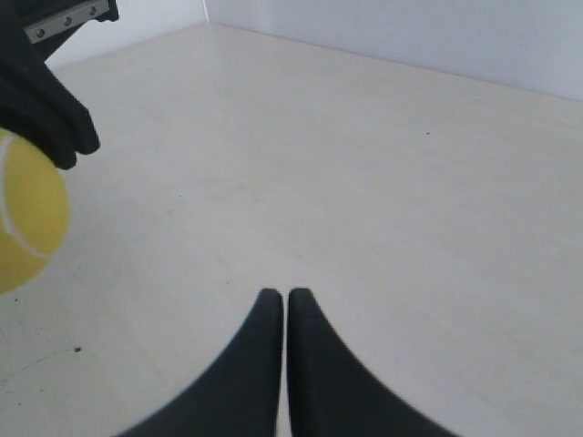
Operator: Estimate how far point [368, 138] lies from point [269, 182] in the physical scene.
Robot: Approx. 11.7 centimeters
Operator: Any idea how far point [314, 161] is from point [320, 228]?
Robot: Approx. 10.6 centimeters
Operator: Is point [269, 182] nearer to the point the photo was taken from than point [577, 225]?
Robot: No
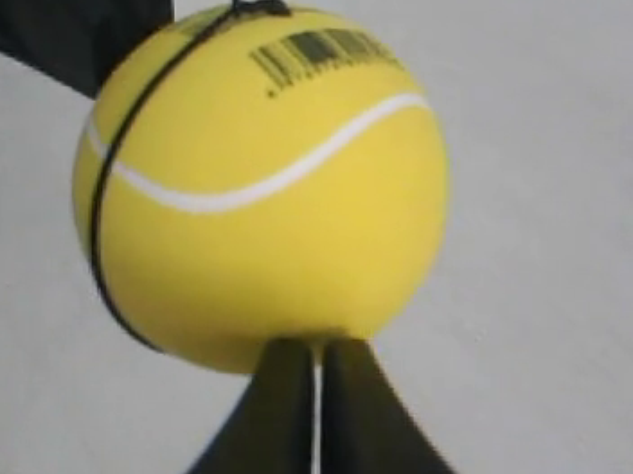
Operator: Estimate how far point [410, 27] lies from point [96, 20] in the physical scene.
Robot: Approx. 36.0 centimeters
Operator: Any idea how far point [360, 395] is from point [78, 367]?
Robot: Approx. 21.6 centimeters
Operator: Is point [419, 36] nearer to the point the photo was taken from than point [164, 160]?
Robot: No
